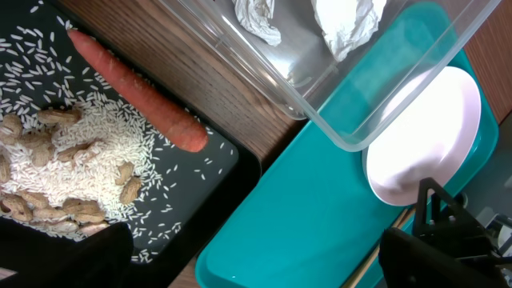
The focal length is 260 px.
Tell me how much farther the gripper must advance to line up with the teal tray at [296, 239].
Approx. 0.181 metres
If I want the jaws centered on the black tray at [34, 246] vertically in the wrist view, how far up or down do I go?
Down by 0.109 metres
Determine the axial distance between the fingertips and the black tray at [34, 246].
Approx. 0.093 metres
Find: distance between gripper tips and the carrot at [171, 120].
Approx. 0.145 metres
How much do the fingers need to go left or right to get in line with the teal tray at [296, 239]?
Right by 0.052 metres
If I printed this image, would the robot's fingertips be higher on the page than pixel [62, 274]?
Yes
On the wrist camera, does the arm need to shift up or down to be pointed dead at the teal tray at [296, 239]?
Down
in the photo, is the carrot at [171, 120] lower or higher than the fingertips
Higher
